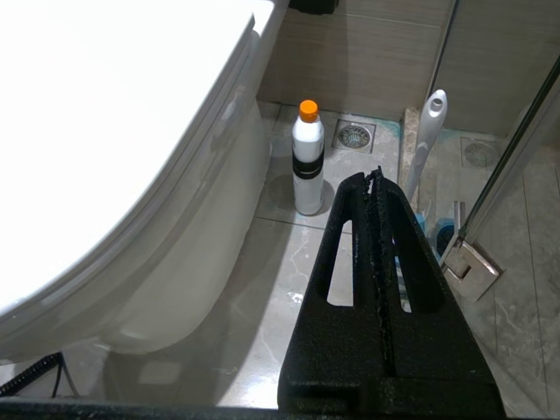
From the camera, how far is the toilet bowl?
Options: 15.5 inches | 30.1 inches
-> 15.5 inches
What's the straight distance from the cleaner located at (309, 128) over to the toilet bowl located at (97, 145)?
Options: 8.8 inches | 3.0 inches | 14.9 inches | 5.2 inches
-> 14.9 inches
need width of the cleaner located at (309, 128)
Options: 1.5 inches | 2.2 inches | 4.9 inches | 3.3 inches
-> 2.2 inches
